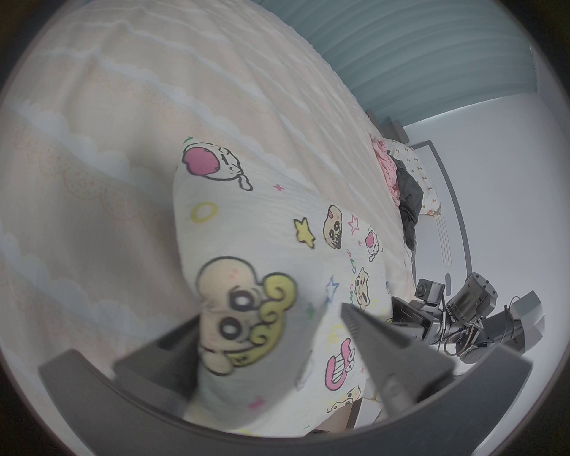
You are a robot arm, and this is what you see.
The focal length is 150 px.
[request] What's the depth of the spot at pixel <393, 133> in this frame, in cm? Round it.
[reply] 121 cm.
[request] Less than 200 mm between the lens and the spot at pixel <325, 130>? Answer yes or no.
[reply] No.
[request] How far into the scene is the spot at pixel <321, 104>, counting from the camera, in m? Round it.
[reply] 0.28 m.
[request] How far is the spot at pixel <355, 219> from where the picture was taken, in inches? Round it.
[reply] 9 in.
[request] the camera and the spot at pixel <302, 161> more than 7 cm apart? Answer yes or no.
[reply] Yes.
